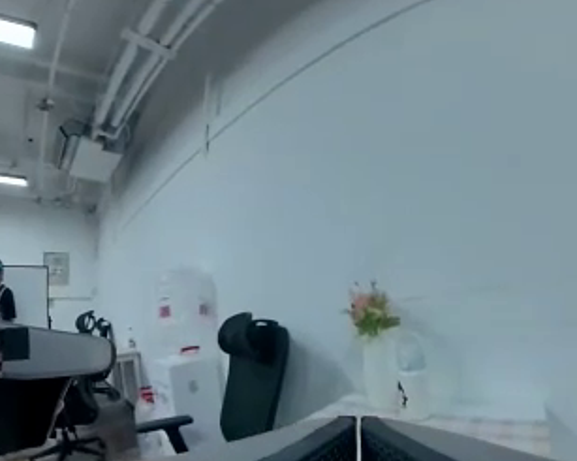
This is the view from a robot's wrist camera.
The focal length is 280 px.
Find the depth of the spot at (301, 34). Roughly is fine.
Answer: 1.4 m.
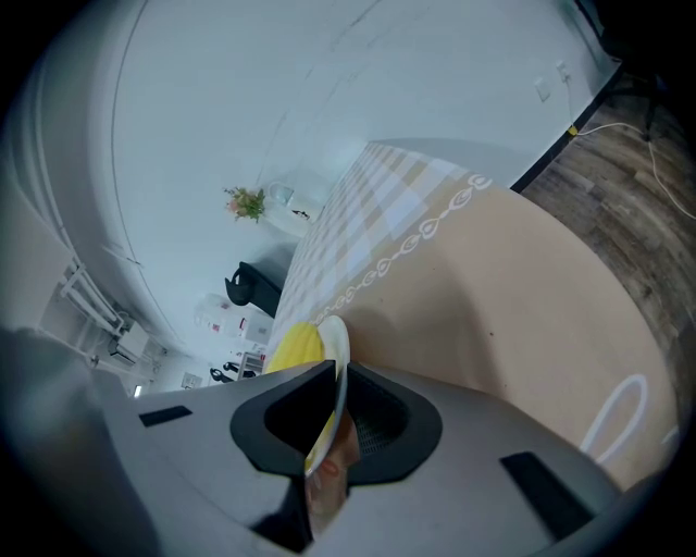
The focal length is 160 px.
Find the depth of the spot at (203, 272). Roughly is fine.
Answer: 1.1 m.
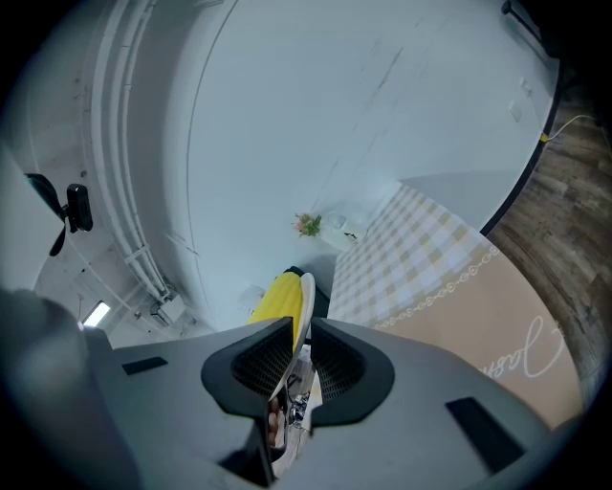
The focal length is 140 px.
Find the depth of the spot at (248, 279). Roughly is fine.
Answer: 1.5 m.
